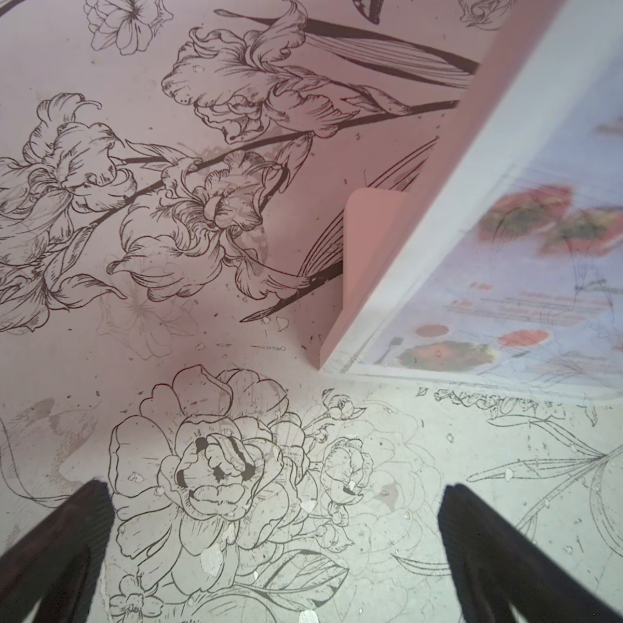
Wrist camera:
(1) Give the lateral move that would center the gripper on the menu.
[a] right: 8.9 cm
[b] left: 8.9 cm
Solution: [a]
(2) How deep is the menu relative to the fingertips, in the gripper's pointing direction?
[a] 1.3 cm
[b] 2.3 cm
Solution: [b]
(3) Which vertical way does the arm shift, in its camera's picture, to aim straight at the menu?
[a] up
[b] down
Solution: [a]
